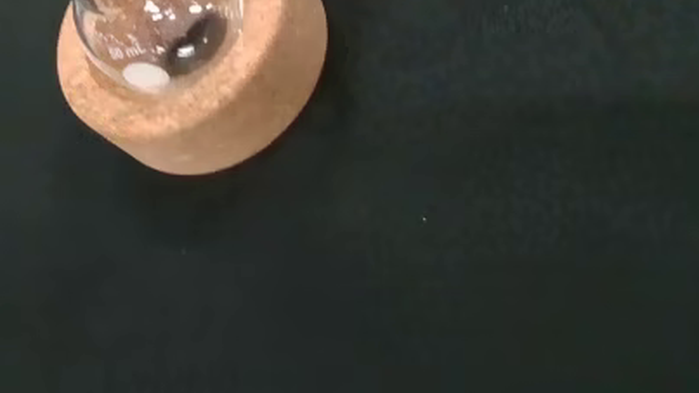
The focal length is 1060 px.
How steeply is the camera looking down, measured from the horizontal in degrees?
60°
